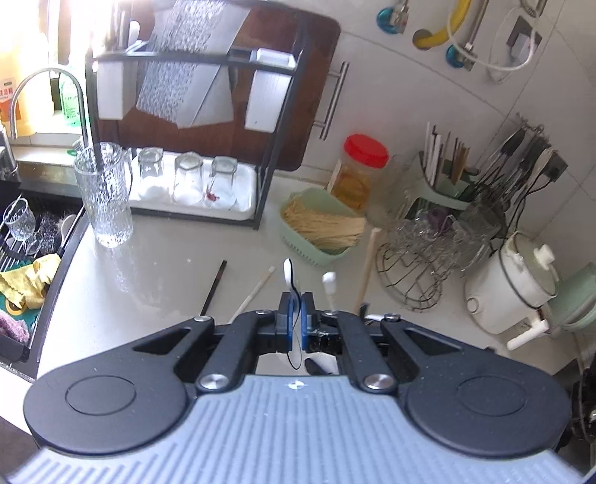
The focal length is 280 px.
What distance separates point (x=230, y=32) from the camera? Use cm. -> 26.0 cm
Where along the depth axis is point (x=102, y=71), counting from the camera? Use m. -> 0.251 m
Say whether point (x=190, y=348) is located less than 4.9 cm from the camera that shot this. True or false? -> false
